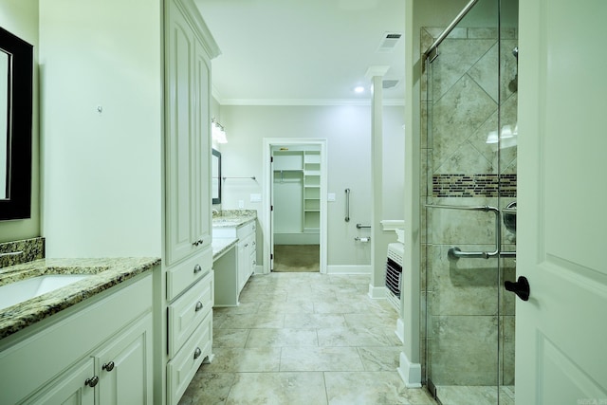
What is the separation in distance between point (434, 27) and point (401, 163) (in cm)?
260

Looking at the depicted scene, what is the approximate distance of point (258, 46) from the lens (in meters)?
2.59

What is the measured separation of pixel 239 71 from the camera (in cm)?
311

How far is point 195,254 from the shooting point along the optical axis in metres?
1.56

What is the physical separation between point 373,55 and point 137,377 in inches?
128

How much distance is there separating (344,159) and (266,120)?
139 centimetres

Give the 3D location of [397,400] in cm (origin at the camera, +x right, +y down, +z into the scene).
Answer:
(56, 118, 151)

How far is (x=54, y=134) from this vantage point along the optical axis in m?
1.20

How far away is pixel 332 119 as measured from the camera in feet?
13.2

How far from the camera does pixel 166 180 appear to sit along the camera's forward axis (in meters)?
1.21

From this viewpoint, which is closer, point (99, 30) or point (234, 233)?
point (99, 30)

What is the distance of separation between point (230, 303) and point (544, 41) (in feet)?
9.95

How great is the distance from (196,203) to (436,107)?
161cm

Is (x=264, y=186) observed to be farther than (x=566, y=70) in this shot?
Yes

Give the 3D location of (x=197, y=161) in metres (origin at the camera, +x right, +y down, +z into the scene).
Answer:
(-0.66, -0.25, 1.59)

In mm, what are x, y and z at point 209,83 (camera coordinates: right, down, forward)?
(-666, -837, 1794)

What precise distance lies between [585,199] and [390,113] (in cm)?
385

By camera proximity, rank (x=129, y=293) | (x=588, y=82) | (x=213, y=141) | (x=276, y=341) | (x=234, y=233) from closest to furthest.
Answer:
(x=588, y=82)
(x=129, y=293)
(x=276, y=341)
(x=234, y=233)
(x=213, y=141)

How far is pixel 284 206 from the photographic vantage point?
6.82 m

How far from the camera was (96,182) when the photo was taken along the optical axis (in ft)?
3.93

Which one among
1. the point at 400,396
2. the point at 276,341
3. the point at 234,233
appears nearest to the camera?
the point at 400,396

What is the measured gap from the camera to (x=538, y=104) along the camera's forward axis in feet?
2.47

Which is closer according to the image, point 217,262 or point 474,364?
point 474,364
